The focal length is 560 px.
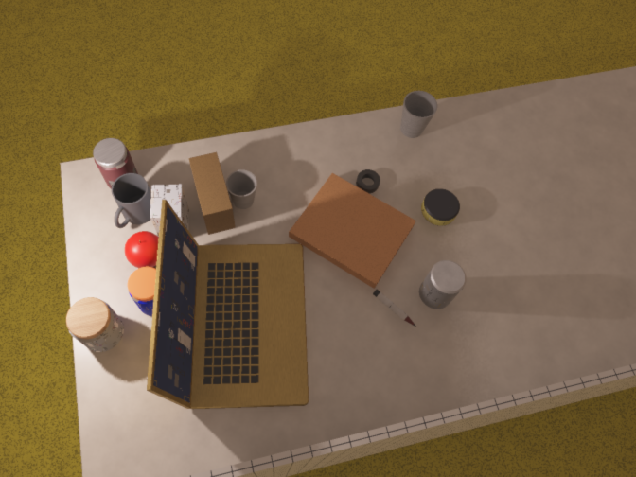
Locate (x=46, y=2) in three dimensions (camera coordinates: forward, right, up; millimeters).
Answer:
(2384, -1167, 1015)

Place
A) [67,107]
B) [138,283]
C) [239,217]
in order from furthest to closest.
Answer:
[67,107]
[239,217]
[138,283]

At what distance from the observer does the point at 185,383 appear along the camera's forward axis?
107.8 centimetres

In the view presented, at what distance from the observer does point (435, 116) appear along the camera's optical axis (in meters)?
1.46

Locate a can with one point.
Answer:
(440, 206)

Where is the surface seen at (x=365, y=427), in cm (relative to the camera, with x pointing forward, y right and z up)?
(112.3, 9.5, -37.8)

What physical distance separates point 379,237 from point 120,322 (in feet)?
1.93

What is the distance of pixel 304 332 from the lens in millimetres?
1183

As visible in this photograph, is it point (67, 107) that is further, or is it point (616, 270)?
point (67, 107)

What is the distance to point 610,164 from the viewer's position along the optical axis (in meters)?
1.43

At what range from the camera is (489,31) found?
2.48 metres

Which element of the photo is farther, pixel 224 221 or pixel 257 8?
pixel 257 8

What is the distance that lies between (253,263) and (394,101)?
129.3cm

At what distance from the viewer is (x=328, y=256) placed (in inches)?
49.16

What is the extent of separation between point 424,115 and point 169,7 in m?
1.52

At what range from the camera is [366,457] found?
1708 millimetres

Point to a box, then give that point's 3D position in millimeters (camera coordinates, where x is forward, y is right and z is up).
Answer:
[212, 193], at (1210, -229, 97)

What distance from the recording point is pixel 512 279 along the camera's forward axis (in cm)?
128.1

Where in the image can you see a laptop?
[227,323]

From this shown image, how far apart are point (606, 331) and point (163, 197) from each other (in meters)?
1.00
